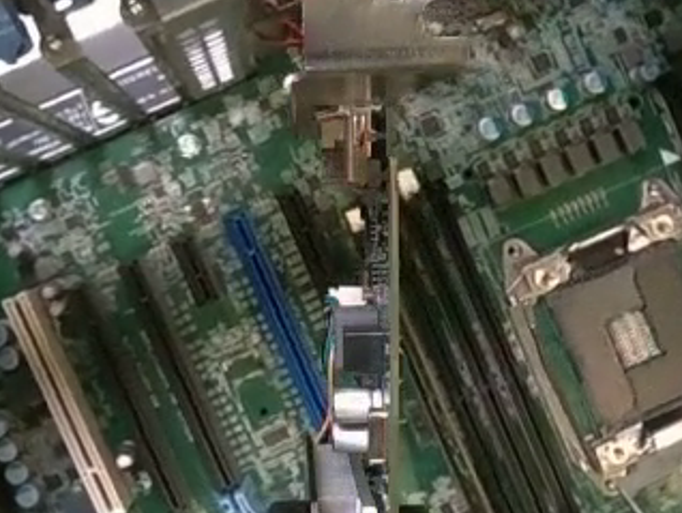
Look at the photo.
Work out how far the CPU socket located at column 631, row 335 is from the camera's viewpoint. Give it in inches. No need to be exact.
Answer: Its depth is about 12 inches.
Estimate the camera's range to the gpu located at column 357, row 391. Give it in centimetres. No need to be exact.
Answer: 15 centimetres from the camera.
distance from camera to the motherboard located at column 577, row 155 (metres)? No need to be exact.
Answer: It's 0.30 metres away.
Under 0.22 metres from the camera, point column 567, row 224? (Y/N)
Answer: N
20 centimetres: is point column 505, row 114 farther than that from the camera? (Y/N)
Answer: Y
